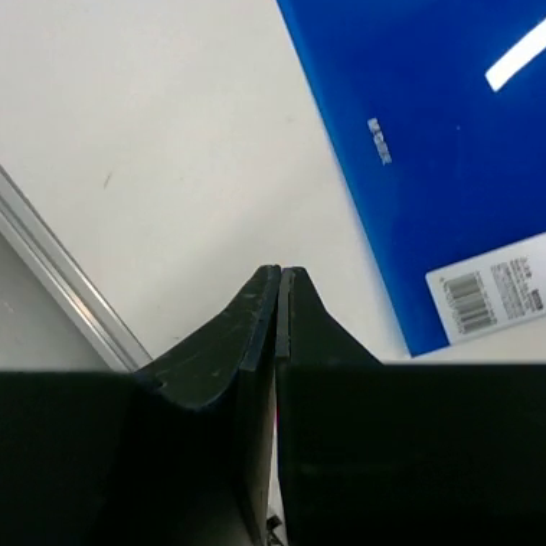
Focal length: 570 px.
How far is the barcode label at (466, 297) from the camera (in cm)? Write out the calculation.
Actual span ~ 3.3 cm
Opposite edges: (459, 278), (479, 331)
Apparent span = sqrt((479 - 459)**2 + (331 - 278)**2) = 57 px
Depth = focal length * actual span / apparent span = 570 * 3.3 / 57 = 33.0 cm
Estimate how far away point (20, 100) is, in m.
0.332
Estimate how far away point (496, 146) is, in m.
0.294
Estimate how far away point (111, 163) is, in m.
0.331
